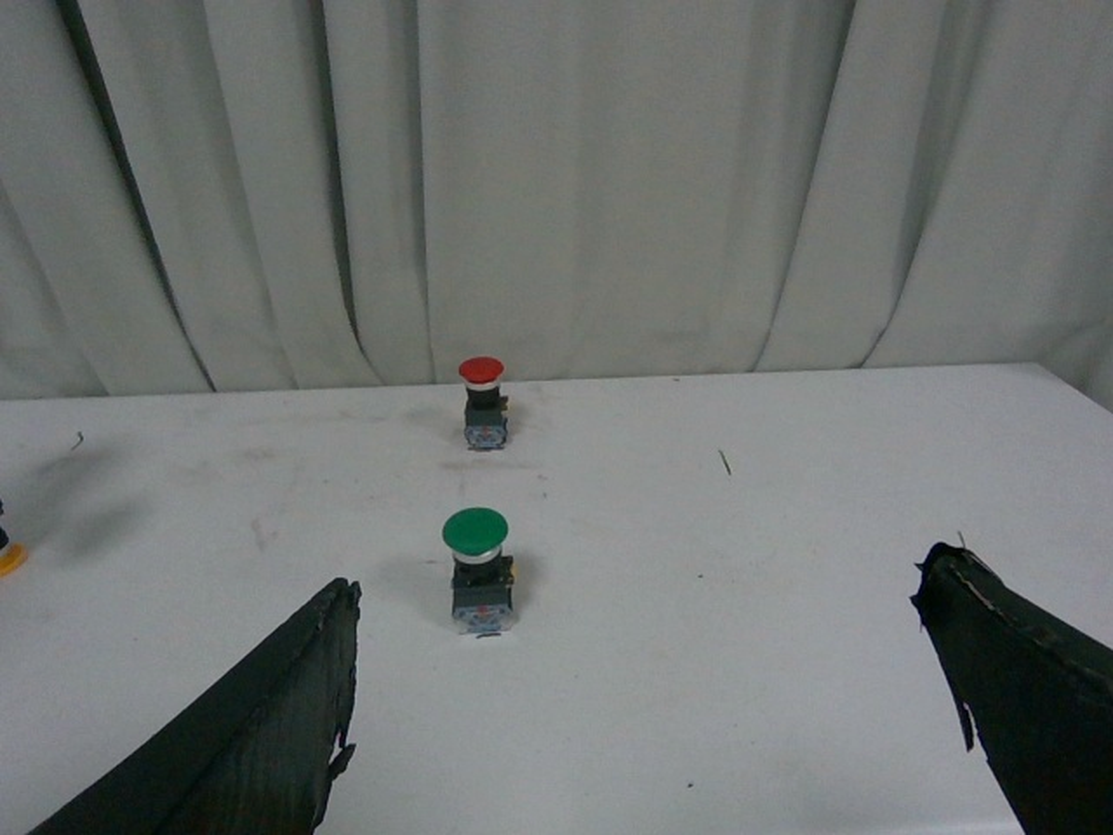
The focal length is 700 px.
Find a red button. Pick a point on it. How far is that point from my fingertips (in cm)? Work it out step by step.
Where the fingertips would meet: pixel (611, 581), depth ≈ 10.0 cm
Red button: pixel (480, 369), depth ≈ 58.6 cm
Forward = object depth - fingertip depth = 58.6 - 10.0 = 48.6 cm
Right of the fingertips ≈ -7.2 cm
Down from the fingertips ≈ -7.0 cm
Distance = sqrt(forward^2 + right^2 + down^2) = sqrt(48.6^2 + (-7.2)^2 + (-7.0)^2) = 49.6 cm
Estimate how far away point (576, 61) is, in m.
0.543
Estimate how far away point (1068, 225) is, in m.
0.641
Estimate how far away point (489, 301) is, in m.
0.659
